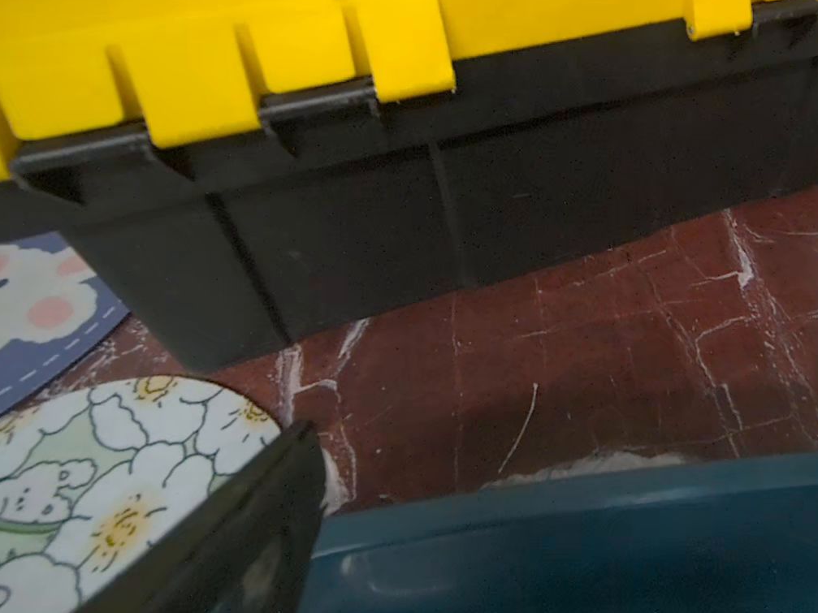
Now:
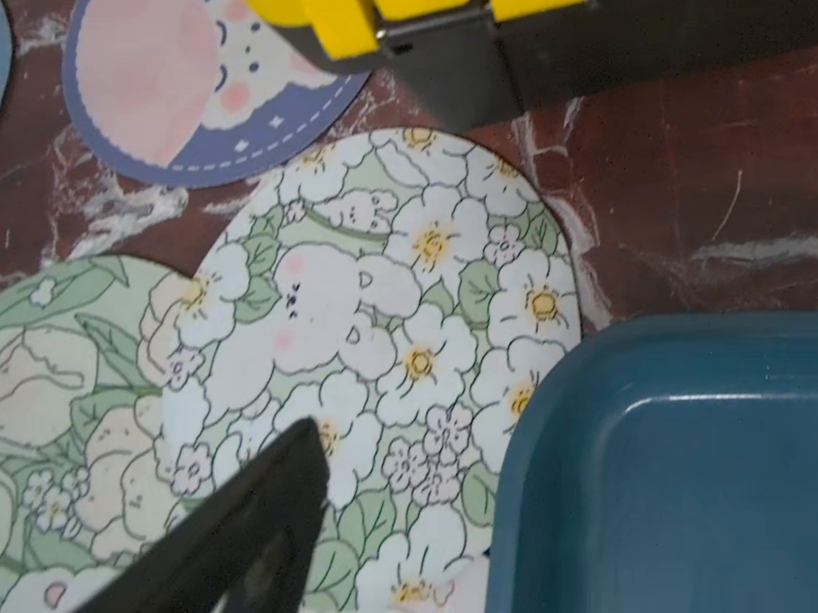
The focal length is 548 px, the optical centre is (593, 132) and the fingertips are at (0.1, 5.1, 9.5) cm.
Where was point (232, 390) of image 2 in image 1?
out of view
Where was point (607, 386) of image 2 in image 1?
out of view
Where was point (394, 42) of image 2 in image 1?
[28, 169]
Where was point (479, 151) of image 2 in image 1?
[226, 395]
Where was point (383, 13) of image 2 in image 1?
[16, 133]
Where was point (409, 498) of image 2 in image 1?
out of view
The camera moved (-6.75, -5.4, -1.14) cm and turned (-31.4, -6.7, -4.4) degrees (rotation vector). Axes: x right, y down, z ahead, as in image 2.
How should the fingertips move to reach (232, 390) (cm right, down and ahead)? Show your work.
Same point in image 1: out of view, so can't triangulate
Depth ~ 23.5 cm
Right of the camera ~ -15.5 cm
Down from the camera ~ 10.3 cm
From the fingertips = (right, down, depth) - fingertips = (-15.5, 10.3, 23.5) - (0.1, 5.1, 9.5) = (-15.6, 5.2, 14.0) cm
Between the fingers? no
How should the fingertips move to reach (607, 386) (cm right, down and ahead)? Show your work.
Same point in image 1: out of view, so can't triangulate
Depth ~ 21.8 cm
Right of the camera ~ 0.6 cm
Down from the camera ~ 9.4 cm
From the fingertips = (right, down, depth) - fingertips = (0.6, 9.4, 21.8) - (0.1, 5.1, 9.5) = (0.5, 4.3, 12.3) cm
Between the fingers? no
